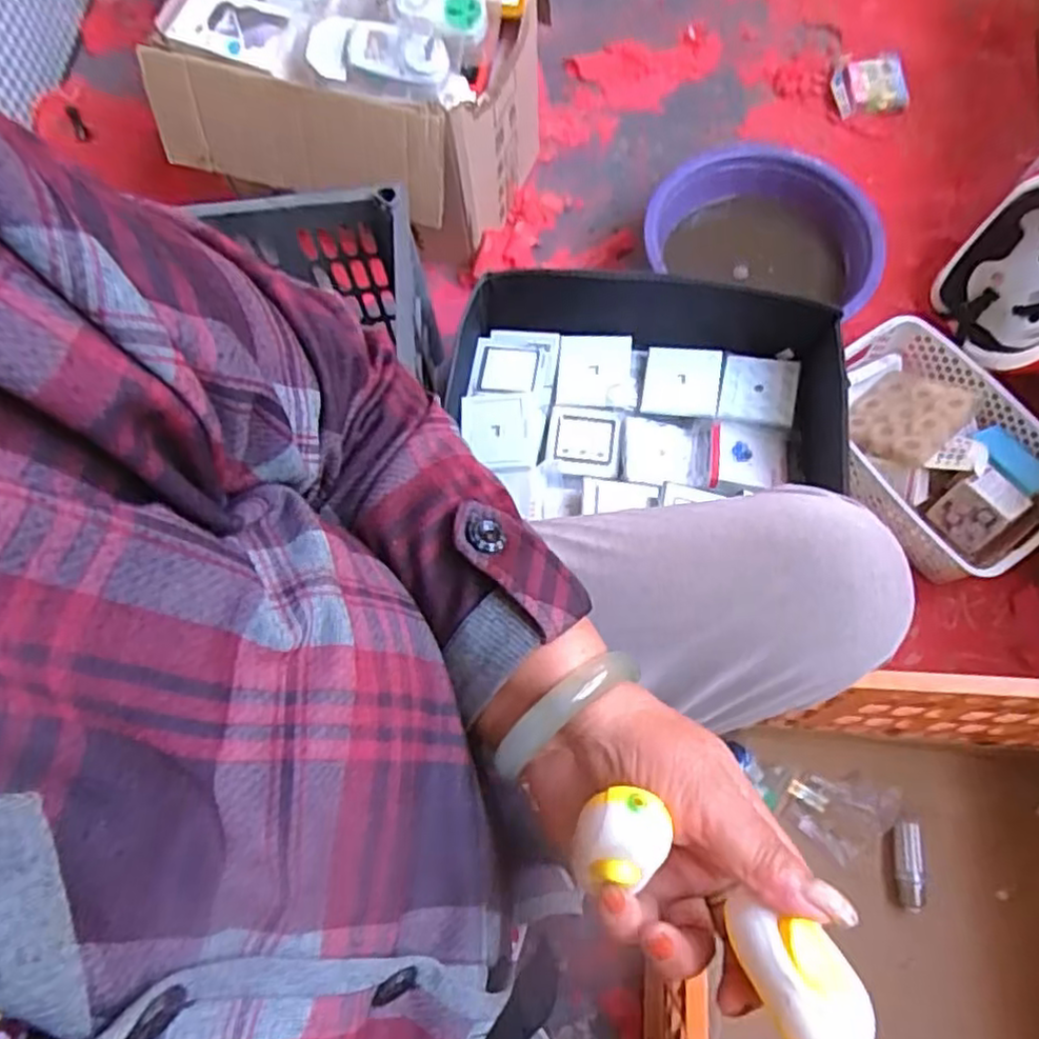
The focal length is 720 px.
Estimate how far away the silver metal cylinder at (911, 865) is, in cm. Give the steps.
Endpoints: (906, 818), (911, 912)
True span ≈ 9.5 cm
Span in pixels = √((911 − 906)² + (912 − 818)²) = 94 px
Distance = focal length × true span ÷ span in pixels = 720 × 9.5 ÷ 94 = 72.8 cm
